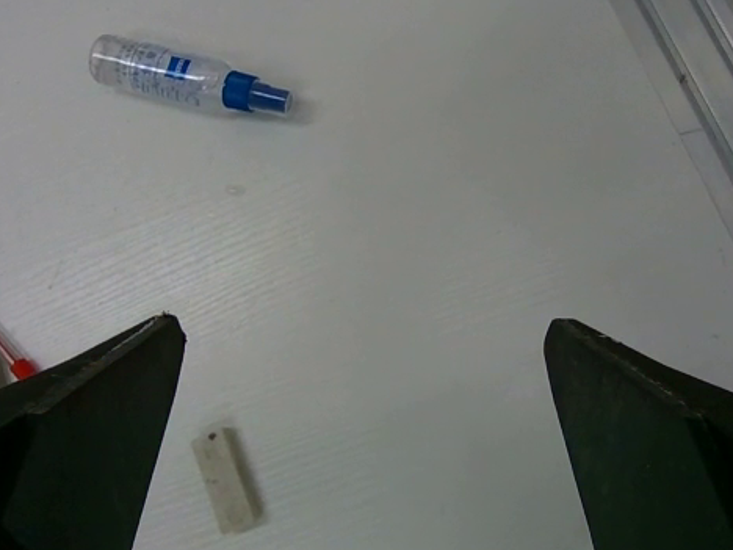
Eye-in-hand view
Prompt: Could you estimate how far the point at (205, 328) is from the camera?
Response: 0.366 metres

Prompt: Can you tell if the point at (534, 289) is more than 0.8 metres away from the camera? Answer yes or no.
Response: no

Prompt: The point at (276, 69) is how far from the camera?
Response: 0.384 metres

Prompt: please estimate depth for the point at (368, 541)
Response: 0.339 metres

